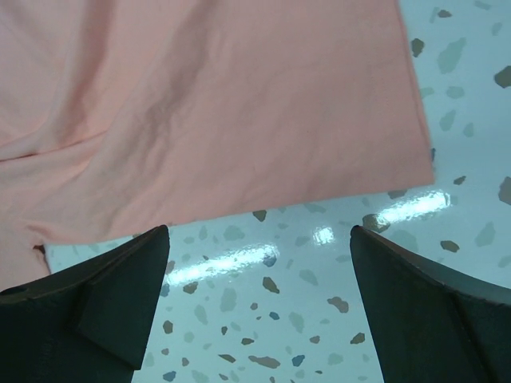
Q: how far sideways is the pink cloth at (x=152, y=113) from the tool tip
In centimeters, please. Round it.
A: Left: 10 cm
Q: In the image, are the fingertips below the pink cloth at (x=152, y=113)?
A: Yes
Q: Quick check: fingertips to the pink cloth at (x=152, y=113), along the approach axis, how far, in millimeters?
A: 158 mm
